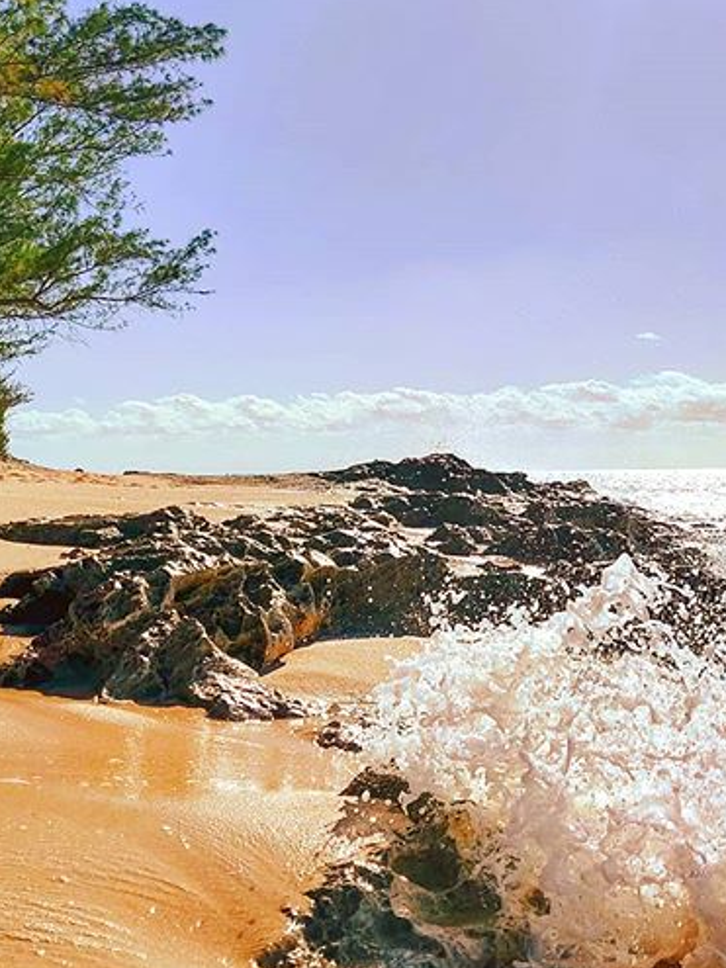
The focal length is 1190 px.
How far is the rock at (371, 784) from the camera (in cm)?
344.9
